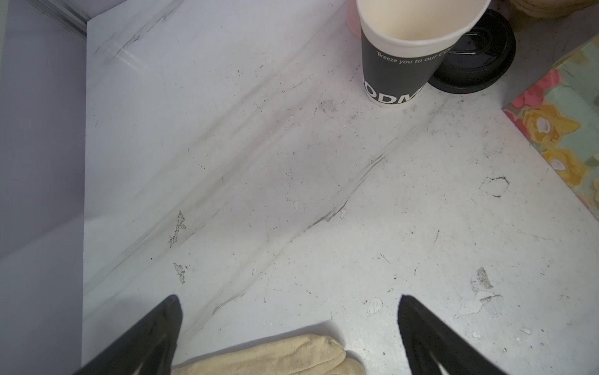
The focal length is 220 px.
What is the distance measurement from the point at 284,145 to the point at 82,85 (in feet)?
1.408

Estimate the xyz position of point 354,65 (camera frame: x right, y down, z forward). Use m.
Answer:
(0.068, -0.143, 0.273)

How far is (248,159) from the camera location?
286 mm

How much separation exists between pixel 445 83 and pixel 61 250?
1.847 feet

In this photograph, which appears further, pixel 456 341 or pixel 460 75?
pixel 460 75

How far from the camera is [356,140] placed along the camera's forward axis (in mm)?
259

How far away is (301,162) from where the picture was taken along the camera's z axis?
0.269 meters

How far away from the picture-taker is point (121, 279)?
0.994 feet

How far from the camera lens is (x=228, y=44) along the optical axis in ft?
1.054

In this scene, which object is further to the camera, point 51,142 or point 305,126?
point 51,142

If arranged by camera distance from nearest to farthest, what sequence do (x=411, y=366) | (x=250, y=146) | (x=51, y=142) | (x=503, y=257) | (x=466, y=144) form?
(x=411, y=366) < (x=503, y=257) < (x=466, y=144) < (x=250, y=146) < (x=51, y=142)

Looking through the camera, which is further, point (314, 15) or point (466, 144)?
point (314, 15)

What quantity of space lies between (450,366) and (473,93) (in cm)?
26.6

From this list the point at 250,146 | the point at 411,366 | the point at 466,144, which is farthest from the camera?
the point at 250,146

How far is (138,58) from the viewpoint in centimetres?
36.0

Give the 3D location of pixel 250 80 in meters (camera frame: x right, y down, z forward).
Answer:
(-0.070, -0.142, 0.303)

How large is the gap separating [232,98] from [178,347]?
0.315 metres

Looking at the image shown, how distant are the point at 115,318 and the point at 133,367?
331 mm

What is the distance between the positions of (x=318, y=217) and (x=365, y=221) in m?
0.053

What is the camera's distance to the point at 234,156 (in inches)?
11.47

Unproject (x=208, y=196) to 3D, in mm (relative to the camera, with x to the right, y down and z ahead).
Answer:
(-125, 12, 291)

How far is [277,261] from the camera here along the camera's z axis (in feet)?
0.846

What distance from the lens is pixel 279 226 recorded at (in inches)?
10.38
